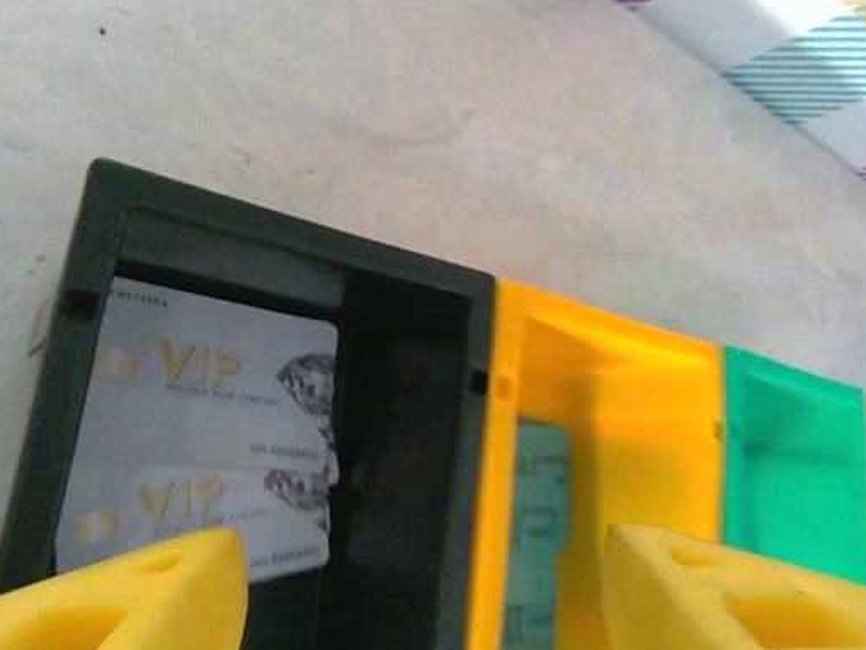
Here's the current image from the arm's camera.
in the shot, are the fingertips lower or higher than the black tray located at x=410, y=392 lower
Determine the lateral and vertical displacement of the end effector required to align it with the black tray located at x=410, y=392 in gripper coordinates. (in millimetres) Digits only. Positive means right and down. -3, 48
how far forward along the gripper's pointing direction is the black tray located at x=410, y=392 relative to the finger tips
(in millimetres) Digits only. 117
